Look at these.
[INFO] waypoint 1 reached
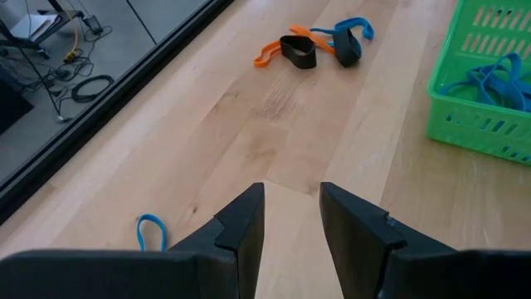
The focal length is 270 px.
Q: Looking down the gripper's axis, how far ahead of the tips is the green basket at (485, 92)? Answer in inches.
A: Around 5.4 inches
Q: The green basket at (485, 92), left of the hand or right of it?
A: Right
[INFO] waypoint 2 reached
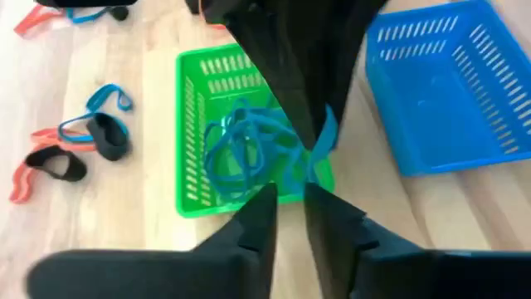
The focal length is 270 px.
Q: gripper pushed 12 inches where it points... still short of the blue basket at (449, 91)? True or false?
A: False
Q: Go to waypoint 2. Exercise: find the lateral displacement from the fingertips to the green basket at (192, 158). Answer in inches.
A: Left: 2.9 inches
